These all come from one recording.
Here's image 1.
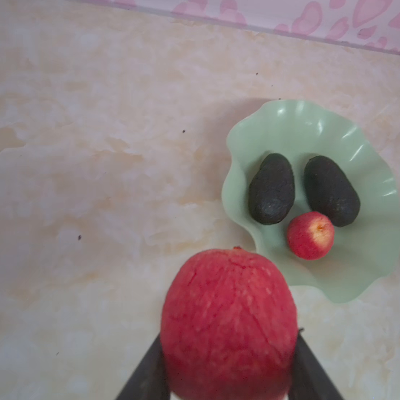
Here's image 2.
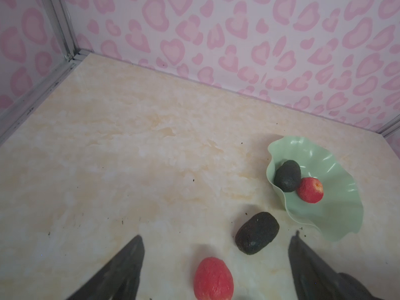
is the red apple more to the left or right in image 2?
right
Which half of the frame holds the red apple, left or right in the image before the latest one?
right
